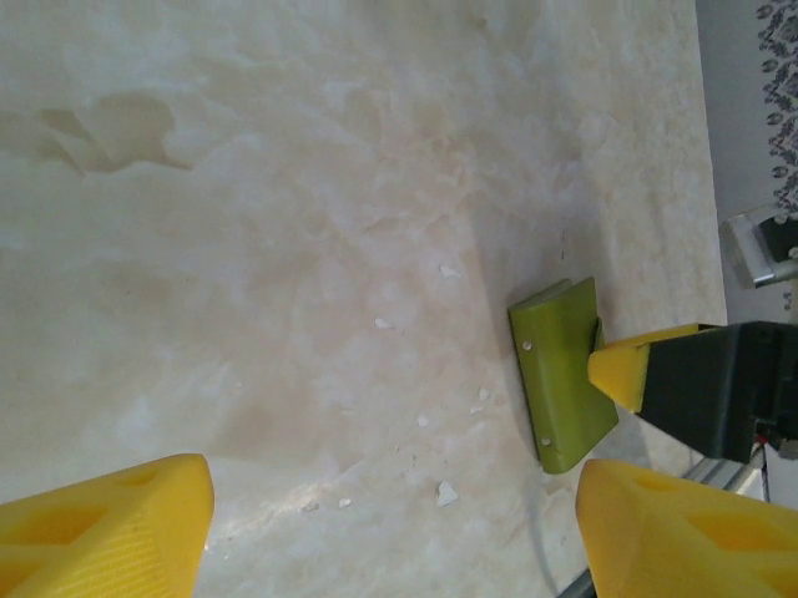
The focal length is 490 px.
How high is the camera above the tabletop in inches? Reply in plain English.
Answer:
The lens's height over the tabletop is 7.1 inches.
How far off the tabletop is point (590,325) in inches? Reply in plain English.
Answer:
Measured up from the tabletop, point (590,325) is at 0.8 inches.
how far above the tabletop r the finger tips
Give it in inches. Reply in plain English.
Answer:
The tool tip's height over the tabletop is 4.2 inches.
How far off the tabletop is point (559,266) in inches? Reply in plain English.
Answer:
Relative to the tabletop, the height of point (559,266) is 0.0 inches.
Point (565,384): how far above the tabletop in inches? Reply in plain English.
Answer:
Measured up from the tabletop, point (565,384) is at 0.7 inches.
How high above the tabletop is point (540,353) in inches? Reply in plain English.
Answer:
Measured up from the tabletop, point (540,353) is at 0.6 inches.
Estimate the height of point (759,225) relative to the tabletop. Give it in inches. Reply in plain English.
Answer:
Measured up from the tabletop, point (759,225) is at 4.3 inches.
